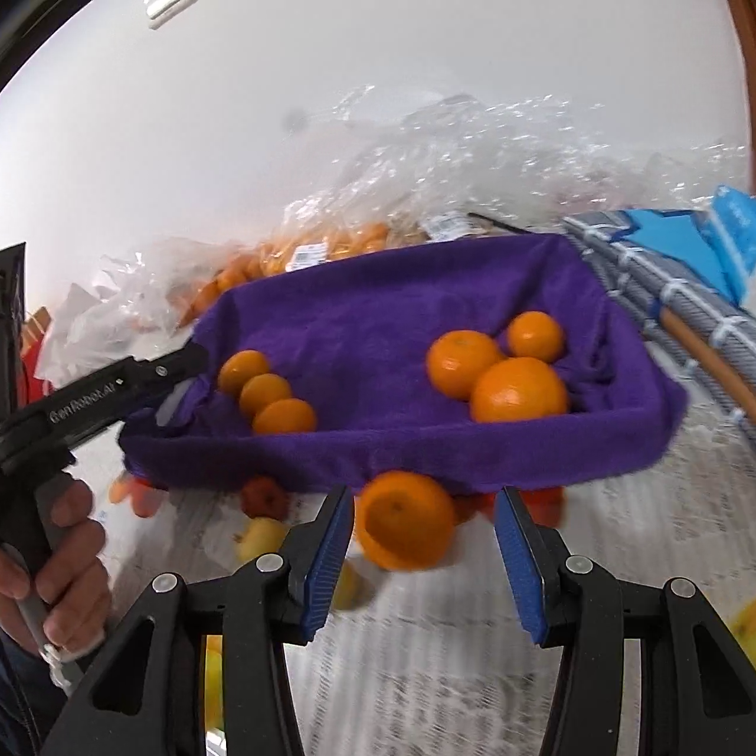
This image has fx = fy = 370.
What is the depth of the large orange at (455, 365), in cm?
20.0
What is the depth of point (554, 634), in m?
0.064
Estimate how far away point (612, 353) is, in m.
0.170
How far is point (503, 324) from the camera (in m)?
0.234
